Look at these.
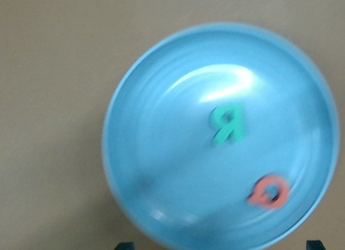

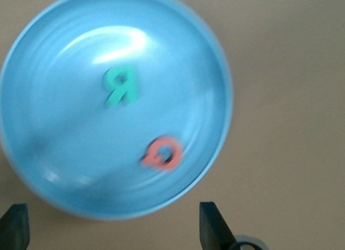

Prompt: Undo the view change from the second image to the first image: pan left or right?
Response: Right

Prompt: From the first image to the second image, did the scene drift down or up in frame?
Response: Up

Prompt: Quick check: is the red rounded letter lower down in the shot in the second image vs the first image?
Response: No

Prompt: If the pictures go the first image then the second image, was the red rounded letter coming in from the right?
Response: Yes

